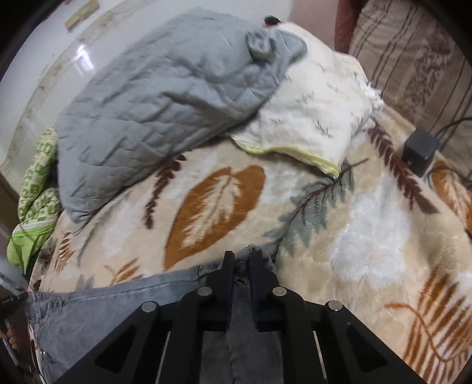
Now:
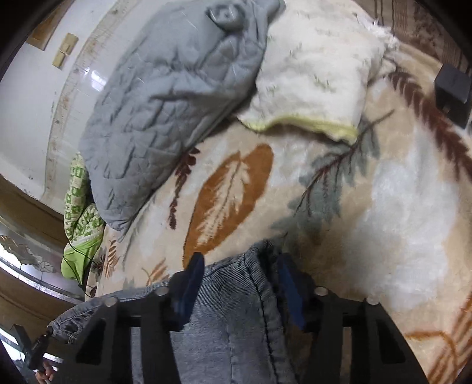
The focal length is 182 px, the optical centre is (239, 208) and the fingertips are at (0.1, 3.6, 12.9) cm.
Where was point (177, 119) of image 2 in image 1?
[178, 122]
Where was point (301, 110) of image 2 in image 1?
[300, 145]
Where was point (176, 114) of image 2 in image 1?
[180, 117]
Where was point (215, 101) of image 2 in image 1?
[219, 116]
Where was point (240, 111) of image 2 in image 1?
[234, 132]
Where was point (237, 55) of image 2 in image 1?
[253, 82]
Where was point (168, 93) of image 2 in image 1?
[182, 95]
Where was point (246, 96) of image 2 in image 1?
[245, 120]
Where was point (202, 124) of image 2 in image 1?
[198, 134]
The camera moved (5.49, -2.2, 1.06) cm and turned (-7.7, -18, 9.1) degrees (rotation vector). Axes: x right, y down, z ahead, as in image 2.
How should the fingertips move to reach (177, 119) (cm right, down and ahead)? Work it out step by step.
Match in image 1: (178, 122)
Lens distortion: large, but it has little effect on this depth
Corrected for the turn = (178, 122) rotated by (7.7, 18, -9.1) degrees = (220, 103)
Parallax in x = 220 - 177 = 43 px
Pixels from centre = 220 - 239 = -19 px
Depth = (focal length * move right - pixels from centre * move ahead) / parallax = (182 * 5.49 - (-19) * 1.06) / 43 = (999.18 - (-20.14)) / 43 = 1019.32 / 43 = 23.7 cm
Right of the camera: about -9.3 cm
Down from the camera: about -13.3 cm
From the fingertips = (right, down, depth) - fingertips = (-9.3, -13.3, 23.7) - (0.1, 3.6, 12.9) = (-9.4, -16.9, 10.8) cm
Between the fingers? no
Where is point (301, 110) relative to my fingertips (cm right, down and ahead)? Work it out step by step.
Match in image 1: (300, 145)
Lens distortion: large, but it has little effect on this depth
Corrected for the turn = (300, 145) rotated by (7.7, 18, -9.1) degrees = (364, 85)
Parallax in x = 364 - 301 = 63 px
Pixels from centre = 364 - 239 = 125 px
Depth = (focal length * move right - pixels from centre * move ahead) / parallax = (182 * 5.49 - 125 * 1.06) / 63 = (999.18 - 132.5) / 63 = 866.68 / 63 = 13.8 cm
Right of the camera: about 5.5 cm
Down from the camera: about -8.7 cm
From the fingertips = (right, down, depth) - fingertips = (5.5, -8.7, 13.8) - (0.1, 3.6, 12.9) = (5.4, -12.3, 0.9) cm
Between the fingers? no
